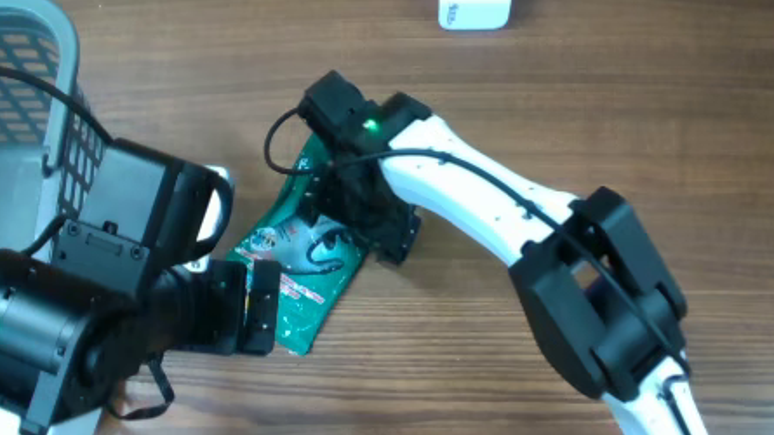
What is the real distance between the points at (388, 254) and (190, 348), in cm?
33.8
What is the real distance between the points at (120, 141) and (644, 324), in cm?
35.7
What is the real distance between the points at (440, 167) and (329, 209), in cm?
24.1
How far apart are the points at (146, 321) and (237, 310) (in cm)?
13.6
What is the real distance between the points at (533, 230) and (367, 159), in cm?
18.4
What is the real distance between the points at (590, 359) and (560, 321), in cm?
3.7
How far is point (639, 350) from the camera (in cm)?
54.8
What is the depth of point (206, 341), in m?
0.541
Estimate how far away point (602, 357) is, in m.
0.536
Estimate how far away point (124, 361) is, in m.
0.395
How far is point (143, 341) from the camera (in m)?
0.410
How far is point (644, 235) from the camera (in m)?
0.534
